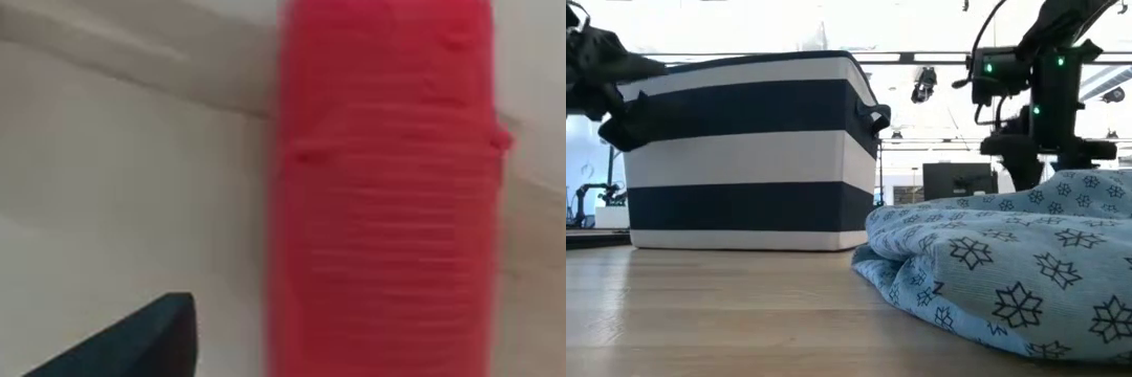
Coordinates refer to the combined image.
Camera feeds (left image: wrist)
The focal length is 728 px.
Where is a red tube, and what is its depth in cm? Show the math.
Pixel: (381, 257)
Opposite edges: (267, 278), (491, 296)
Apparent size = sqrt((491 - 267)^2 + (296 - 278)^2) = 225 px
Real size: about 4.0 cm
Depth = focal length * real size / apparent size = 728 * 4.0 / 225 = 12.9 cm
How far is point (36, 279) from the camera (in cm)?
15.7
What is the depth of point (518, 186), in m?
0.159
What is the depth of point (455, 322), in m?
0.130
